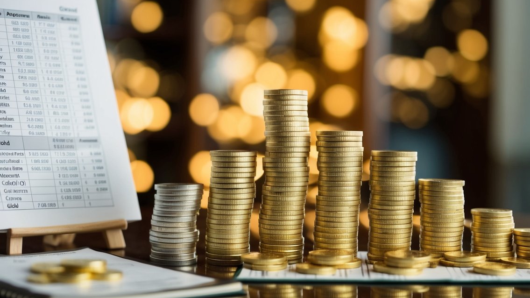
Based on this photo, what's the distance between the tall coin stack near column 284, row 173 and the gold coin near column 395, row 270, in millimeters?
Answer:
77
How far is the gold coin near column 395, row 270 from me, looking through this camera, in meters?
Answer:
0.455
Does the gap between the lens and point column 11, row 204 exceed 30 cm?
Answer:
Yes
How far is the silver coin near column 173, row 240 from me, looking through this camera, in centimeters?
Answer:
47.8
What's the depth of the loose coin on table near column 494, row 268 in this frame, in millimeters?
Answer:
458
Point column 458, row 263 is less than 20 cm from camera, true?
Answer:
No
